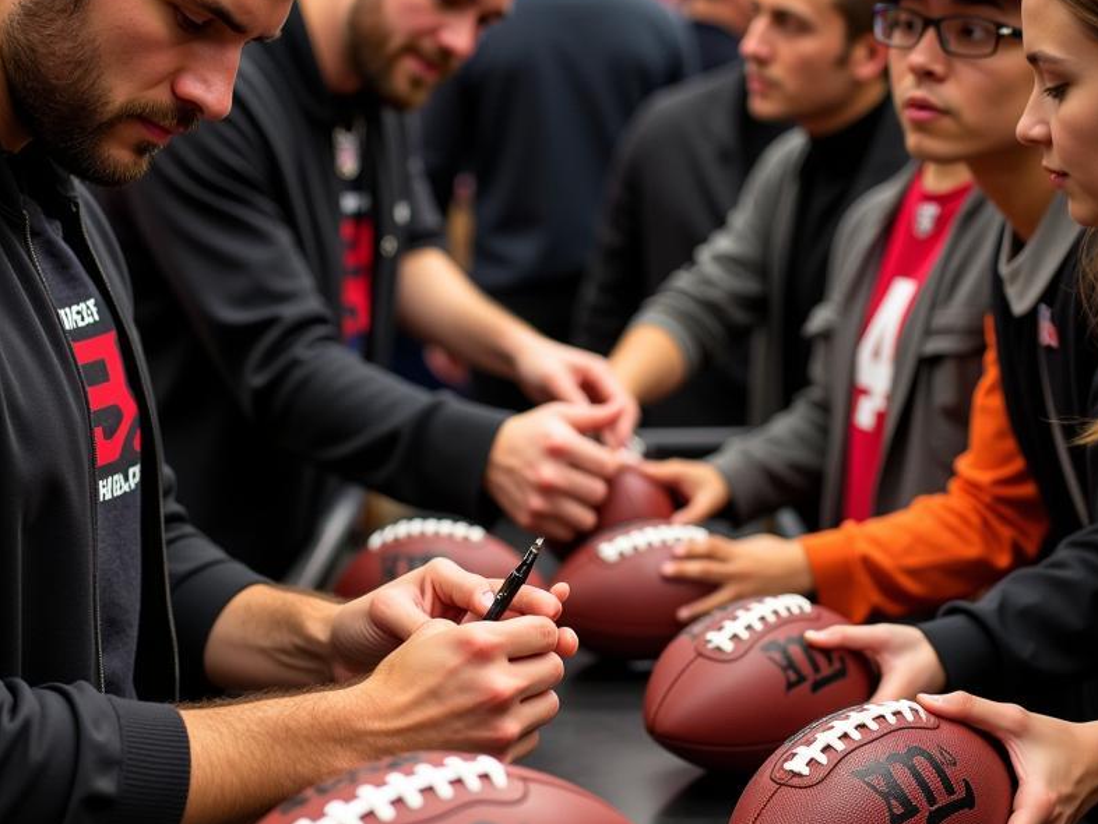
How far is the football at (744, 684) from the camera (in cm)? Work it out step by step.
Edges: (646, 732), (834, 616)
Actual span ≈ 23.1 cm
Span in pixels = √((834 − 646)² + (732 − 616)²) = 221 px
Focal length ≈ 1540 px
Distance from the camera = focal length × actual span ÷ span in pixels = 1540 × 23.1 ÷ 221 = 161.0 cm
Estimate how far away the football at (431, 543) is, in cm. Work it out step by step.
Edges: (335, 576), (520, 553)
Actual span ≈ 24.9 cm
Span in pixels = √((520 − 335)² + (576 − 553)²) = 186 px
Distance from the camera = focal length × actual span ÷ span in pixels = 1540 × 24.9 ÷ 186 = 206.2 cm
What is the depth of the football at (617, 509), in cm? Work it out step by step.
Edges: (553, 551), (675, 504)
Actual span ≈ 18.5 cm
Span in pixels = √((675 − 553)² + (551 − 504)²) = 131 px
Distance from the camera = focal length × actual span ÷ span in pixels = 1540 × 18.5 ÷ 131 = 217.5 cm
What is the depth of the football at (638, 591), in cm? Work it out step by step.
Edges: (568, 591), (704, 591)
Actual span ≈ 17.1 cm
Span in pixels = 704 − 568 = 136 px
Distance from the camera = focal length × actual span ÷ span in pixels = 1540 × 17.1 ÷ 136 = 193.6 cm
